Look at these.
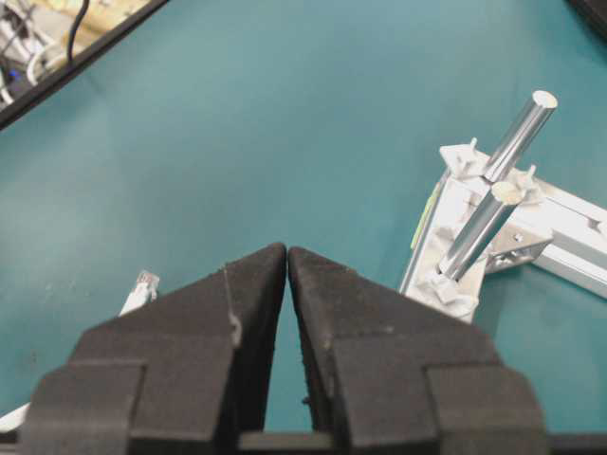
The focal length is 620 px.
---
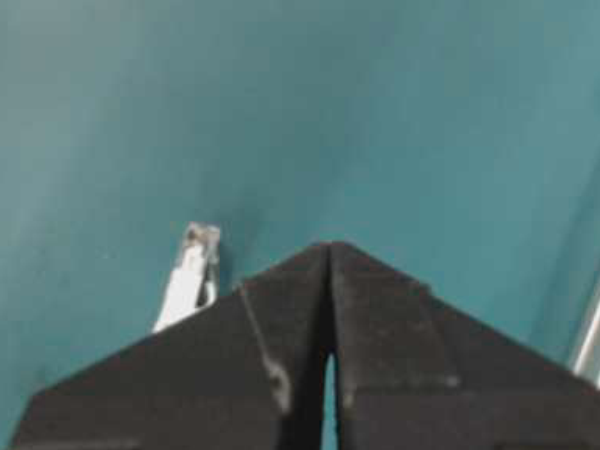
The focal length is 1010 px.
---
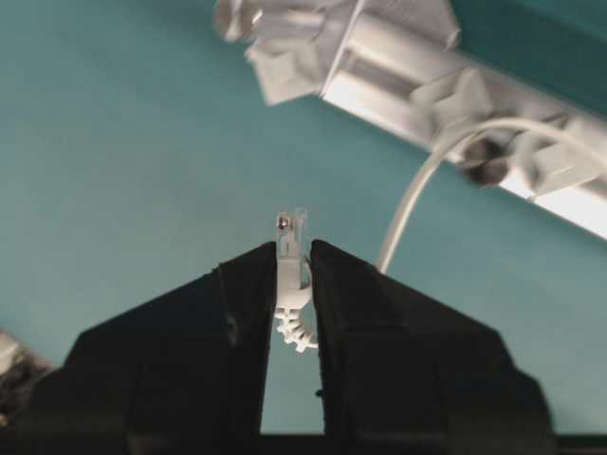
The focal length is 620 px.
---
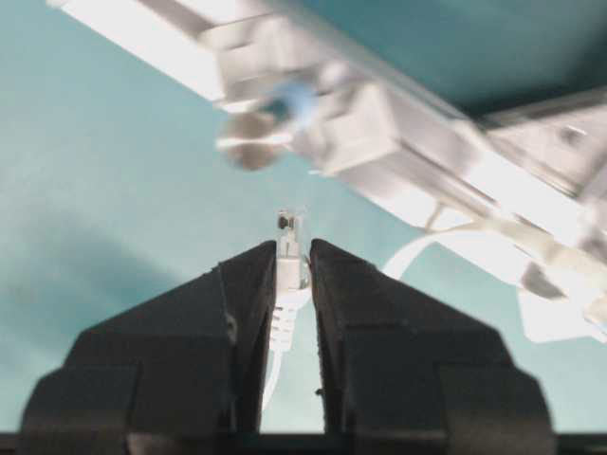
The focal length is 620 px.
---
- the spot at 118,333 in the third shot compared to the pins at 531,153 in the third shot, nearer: the spot at 118,333 in the third shot
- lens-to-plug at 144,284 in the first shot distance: 26.7 cm
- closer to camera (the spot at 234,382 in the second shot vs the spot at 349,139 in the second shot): the spot at 234,382 in the second shot
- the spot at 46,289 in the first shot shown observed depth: 26.1 cm
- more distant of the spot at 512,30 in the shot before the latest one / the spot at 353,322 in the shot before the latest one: the spot at 512,30 in the shot before the latest one
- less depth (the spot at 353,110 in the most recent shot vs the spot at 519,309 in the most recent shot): the spot at 353,110 in the most recent shot
